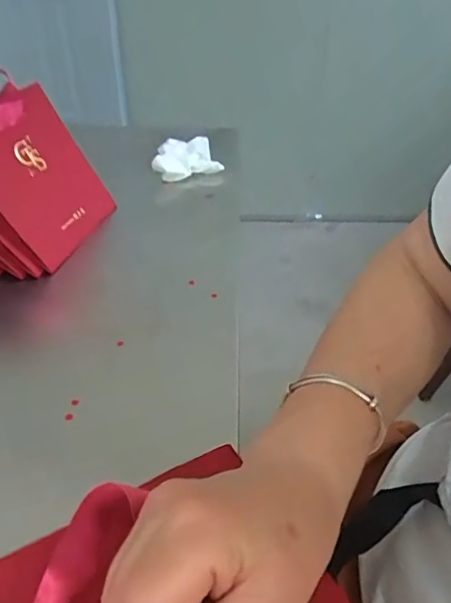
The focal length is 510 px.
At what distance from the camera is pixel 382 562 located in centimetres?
35.8

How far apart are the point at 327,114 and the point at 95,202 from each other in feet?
1.087

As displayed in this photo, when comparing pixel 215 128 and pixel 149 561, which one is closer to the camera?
pixel 149 561

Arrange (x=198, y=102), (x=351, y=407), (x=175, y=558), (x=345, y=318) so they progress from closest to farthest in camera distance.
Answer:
(x=175, y=558)
(x=351, y=407)
(x=345, y=318)
(x=198, y=102)

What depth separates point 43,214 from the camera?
0.475 m

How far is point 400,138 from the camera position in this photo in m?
0.719

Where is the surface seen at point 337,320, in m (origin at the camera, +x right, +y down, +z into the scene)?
(0.072, 0.012, 0.332)

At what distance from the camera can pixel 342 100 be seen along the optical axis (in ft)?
2.138

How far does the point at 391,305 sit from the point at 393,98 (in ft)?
1.515

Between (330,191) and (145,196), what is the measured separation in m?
0.283

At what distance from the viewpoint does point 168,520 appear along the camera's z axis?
0.191 metres

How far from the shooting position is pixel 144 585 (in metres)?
0.177

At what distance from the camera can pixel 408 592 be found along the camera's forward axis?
1.070ft

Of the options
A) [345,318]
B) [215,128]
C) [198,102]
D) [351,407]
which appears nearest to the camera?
[351,407]

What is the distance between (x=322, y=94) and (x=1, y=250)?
42.4cm

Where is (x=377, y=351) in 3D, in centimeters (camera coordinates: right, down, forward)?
(8.7, 2.9, 29.6)

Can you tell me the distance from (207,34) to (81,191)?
191 millimetres

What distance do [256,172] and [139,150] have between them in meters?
0.159

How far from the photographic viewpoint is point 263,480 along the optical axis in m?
0.221

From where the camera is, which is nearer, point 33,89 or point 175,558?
point 175,558

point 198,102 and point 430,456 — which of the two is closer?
point 430,456

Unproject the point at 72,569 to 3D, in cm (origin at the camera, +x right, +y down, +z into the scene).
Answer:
(-6.8, 11.9, 22.5)

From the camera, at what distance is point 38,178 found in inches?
19.08
